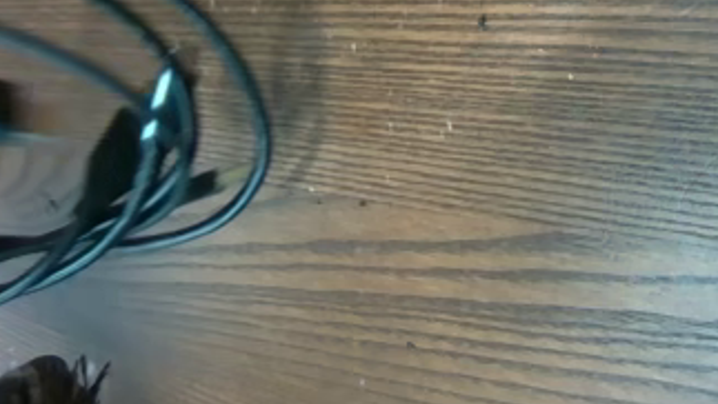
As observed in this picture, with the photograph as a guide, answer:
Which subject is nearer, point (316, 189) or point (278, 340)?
point (316, 189)

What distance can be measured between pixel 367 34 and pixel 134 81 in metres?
0.126

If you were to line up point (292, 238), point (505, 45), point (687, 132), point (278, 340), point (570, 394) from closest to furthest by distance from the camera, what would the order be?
point (687, 132)
point (505, 45)
point (570, 394)
point (292, 238)
point (278, 340)

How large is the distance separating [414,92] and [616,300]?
0.084 m

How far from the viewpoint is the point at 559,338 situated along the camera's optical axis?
0.723 feet

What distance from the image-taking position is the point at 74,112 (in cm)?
34.0

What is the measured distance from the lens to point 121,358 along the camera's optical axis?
1.386 ft

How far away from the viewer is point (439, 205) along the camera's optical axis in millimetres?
227

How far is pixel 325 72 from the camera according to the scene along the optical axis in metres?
0.232

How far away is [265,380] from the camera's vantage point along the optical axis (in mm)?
338

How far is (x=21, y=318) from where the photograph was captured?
49.2 centimetres

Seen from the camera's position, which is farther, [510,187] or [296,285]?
[296,285]

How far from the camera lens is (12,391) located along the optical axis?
0.087m

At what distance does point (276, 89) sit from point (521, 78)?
0.309 ft

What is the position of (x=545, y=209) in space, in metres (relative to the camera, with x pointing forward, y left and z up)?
(0.202, -0.053, -0.002)

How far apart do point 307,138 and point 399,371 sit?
9.4 cm

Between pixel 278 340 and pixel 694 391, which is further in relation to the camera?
pixel 278 340

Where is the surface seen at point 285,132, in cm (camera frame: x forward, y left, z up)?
(25.7, 2.5, 2.5)

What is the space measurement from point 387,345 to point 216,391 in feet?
0.434

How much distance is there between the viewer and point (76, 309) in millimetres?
432

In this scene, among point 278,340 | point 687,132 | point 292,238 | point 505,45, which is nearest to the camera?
point 687,132

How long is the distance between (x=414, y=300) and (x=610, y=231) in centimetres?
8.3

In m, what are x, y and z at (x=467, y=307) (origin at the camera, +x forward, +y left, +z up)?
(0.239, -0.036, -0.034)
